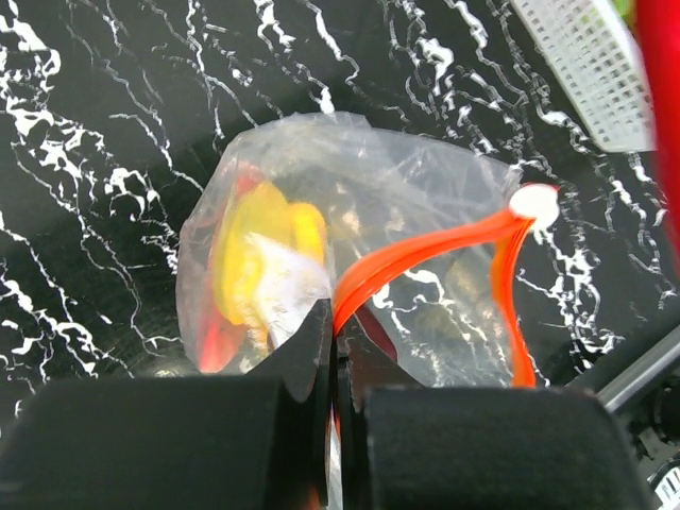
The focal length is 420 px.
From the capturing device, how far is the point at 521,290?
1.339ft

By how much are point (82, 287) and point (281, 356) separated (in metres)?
0.309

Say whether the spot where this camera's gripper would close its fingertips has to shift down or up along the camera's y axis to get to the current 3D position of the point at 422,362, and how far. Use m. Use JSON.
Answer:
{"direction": "down", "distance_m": 0.077}

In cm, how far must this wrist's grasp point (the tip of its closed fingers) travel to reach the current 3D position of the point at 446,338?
26.7

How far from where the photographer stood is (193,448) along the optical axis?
1.22 inches

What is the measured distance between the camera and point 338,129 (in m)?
0.383

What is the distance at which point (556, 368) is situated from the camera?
0.410 metres

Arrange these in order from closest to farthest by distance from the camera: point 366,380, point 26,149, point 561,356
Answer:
point 366,380 → point 26,149 → point 561,356

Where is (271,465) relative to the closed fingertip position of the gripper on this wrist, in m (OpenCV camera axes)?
(-0.004, -0.001, -0.113)

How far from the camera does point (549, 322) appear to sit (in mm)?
412

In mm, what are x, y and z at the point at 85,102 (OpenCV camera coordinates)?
(-213, -130, 341)

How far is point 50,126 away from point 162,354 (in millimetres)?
207

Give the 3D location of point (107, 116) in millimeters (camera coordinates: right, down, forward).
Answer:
(-196, -120, 344)

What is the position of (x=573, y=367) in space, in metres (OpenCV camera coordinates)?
(0.234, 0.109, 0.414)

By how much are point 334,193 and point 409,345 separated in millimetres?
156

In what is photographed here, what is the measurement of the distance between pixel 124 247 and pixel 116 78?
144 millimetres

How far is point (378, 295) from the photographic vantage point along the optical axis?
0.379 meters

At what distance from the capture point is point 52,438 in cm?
3.1

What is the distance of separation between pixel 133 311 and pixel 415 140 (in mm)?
294

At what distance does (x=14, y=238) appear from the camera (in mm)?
325

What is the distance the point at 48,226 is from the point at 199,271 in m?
0.124

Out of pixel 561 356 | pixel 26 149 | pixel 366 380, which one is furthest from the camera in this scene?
pixel 561 356

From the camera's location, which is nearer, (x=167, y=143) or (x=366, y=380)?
(x=366, y=380)

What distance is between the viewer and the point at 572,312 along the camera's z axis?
417 millimetres

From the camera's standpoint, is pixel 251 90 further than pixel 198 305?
Yes

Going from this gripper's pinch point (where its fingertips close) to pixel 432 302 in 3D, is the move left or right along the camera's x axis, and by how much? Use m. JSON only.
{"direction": "right", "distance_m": 0.088}

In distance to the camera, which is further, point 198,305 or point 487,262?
point 487,262
